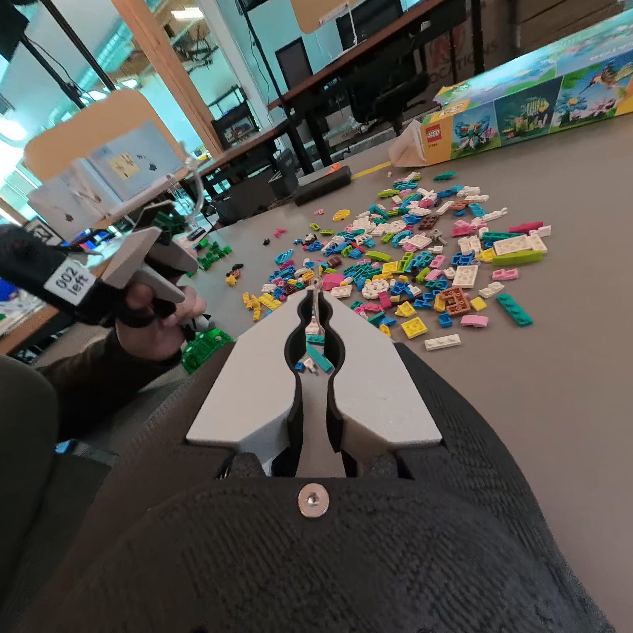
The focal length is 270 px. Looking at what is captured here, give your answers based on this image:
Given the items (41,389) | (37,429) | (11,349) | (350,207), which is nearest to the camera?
(37,429)

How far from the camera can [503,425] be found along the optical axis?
151mm

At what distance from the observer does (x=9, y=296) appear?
83.6 cm

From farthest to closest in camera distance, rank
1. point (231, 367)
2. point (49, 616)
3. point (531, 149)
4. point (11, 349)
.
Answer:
point (11, 349) > point (531, 149) > point (231, 367) > point (49, 616)

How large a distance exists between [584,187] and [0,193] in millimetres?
7785

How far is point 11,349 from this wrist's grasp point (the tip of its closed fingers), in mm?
898

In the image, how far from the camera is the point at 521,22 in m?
2.491

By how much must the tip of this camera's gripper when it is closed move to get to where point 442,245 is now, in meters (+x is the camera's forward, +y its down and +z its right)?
(0.130, -0.062, 0.135)

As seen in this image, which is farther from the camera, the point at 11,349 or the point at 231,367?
the point at 11,349

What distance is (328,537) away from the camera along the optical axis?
0.045 m

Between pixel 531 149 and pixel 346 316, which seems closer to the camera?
pixel 346 316

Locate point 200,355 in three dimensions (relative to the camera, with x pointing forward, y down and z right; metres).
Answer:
(0.325, 0.048, -0.142)

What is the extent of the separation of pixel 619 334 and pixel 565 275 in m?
0.058

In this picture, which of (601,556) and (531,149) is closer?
(601,556)

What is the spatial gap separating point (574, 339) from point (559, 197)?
174 mm

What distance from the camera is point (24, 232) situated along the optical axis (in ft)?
0.776

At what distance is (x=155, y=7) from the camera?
3.418 metres

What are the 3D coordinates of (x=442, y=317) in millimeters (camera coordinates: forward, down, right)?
(215, 1, 102)

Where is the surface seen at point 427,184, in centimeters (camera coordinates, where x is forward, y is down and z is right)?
(39.8, -19.8, 16.6)

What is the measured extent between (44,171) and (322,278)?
33.00 inches

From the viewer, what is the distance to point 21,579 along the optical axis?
18.1cm

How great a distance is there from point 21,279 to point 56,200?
2.241 feet

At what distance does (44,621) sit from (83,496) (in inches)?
11.85

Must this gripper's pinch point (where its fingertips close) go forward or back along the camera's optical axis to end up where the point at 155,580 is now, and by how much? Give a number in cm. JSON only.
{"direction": "back", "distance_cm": 11.2}

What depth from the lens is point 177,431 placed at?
6.7 cm

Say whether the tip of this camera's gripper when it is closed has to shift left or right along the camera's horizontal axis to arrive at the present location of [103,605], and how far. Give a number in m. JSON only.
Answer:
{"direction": "left", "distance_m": 0.031}

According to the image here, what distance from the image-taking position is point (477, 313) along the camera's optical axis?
0.208 metres
